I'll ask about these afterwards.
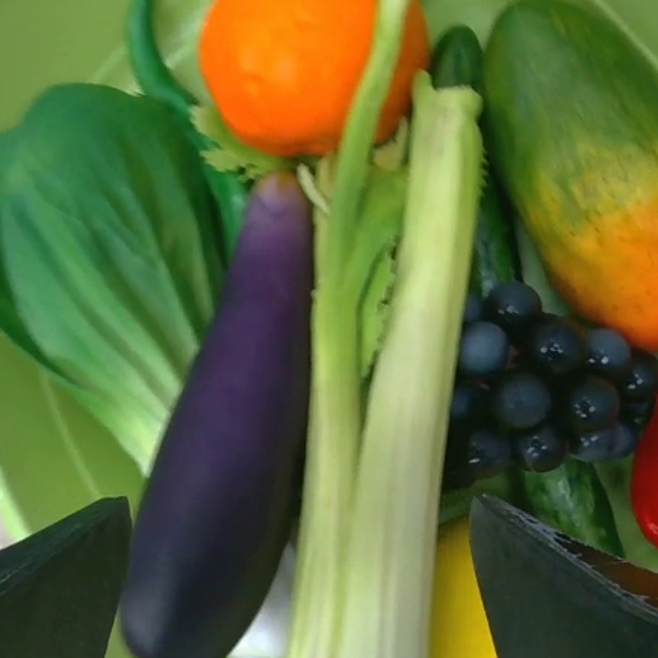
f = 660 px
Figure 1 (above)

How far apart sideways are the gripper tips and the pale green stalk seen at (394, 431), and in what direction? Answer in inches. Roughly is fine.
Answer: right by 1 in
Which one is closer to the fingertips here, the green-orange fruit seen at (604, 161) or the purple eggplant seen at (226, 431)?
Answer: the purple eggplant
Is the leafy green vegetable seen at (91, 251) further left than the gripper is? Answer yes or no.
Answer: yes
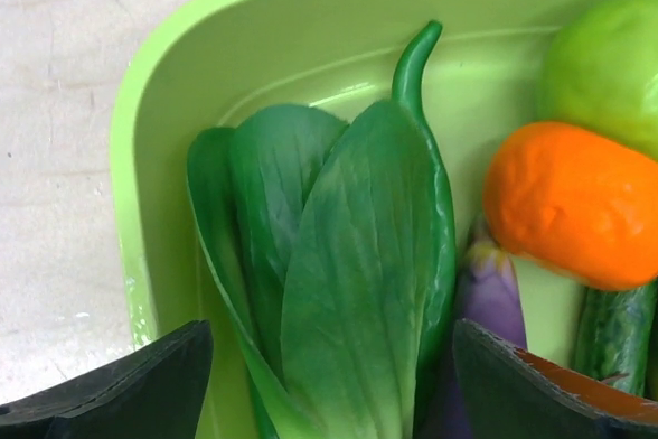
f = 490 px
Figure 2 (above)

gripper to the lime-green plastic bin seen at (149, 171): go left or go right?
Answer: left
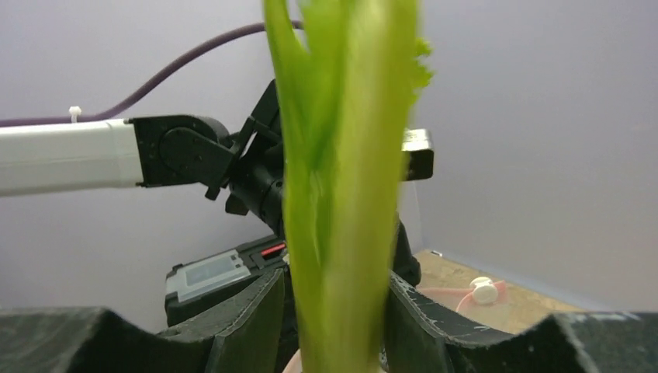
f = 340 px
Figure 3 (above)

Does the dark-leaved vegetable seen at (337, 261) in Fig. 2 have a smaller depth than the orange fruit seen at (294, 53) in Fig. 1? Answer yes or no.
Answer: yes
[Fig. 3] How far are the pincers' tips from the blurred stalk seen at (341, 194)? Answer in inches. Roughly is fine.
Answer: 2 in
